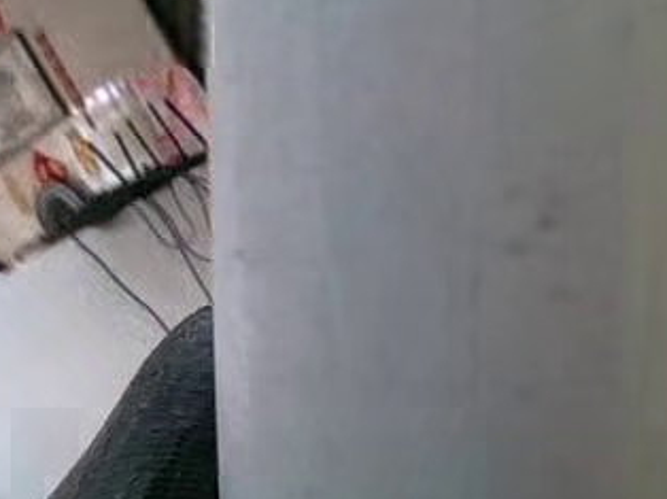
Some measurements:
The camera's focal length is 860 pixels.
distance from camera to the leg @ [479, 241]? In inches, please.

Close to 2.1 inches.

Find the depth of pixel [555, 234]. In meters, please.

Looks like 0.053 meters.

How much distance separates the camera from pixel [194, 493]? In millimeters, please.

Around 62 millimeters.

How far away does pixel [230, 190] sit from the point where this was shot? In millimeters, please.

Looks like 59 millimeters.

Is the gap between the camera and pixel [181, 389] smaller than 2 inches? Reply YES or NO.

NO

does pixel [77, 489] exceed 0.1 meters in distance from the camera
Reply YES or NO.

NO

